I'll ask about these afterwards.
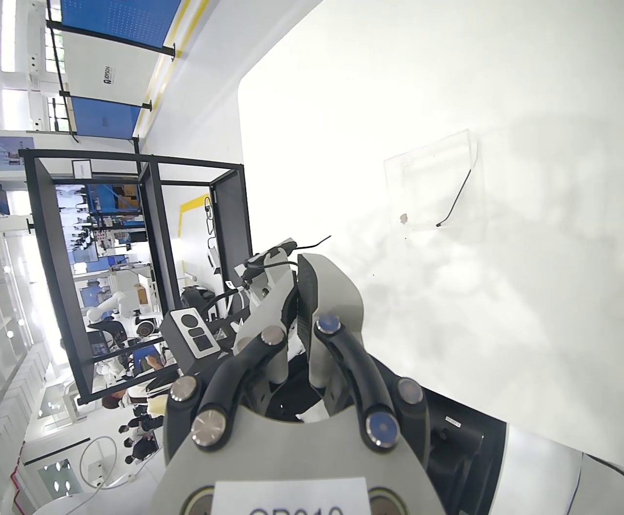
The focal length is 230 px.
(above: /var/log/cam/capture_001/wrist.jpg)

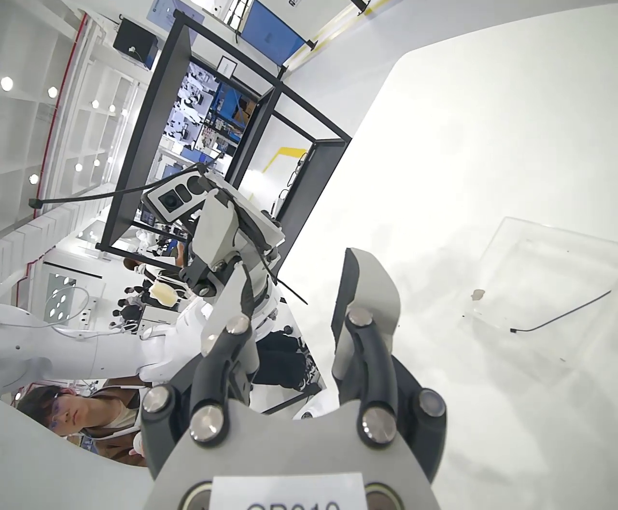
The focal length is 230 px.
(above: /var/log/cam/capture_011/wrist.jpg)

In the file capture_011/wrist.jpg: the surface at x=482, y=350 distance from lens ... 21.7 cm
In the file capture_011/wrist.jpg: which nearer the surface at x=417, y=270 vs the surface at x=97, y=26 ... the surface at x=417, y=270
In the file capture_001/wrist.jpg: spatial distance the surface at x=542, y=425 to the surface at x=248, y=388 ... 34.6 cm
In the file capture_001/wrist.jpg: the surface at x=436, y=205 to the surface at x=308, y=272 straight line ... 25.4 cm
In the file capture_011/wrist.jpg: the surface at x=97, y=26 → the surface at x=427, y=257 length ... 620.0 cm
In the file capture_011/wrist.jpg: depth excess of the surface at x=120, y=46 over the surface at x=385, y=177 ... 248.1 cm
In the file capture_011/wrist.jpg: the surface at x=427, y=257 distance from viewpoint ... 29.8 cm
